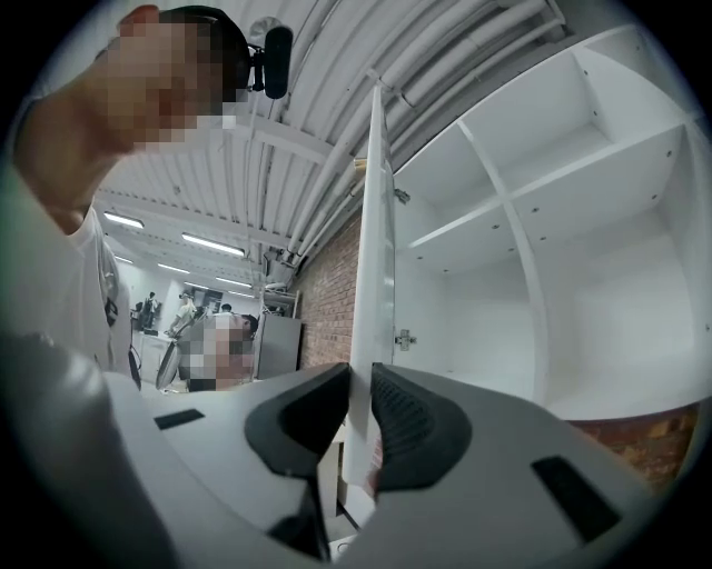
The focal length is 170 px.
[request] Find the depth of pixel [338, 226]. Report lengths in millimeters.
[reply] Depth: 1845 millimeters.
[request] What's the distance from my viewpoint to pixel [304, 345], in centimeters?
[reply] It's 210 centimeters away.
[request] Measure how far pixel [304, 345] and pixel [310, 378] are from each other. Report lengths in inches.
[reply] Best guess: 89 inches.
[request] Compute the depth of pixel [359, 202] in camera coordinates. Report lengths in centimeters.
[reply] Approximately 151 centimeters.
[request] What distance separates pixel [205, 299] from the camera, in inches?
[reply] The camera is 143 inches from pixel [205, 299].
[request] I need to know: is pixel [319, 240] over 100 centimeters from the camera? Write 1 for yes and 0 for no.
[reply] 1
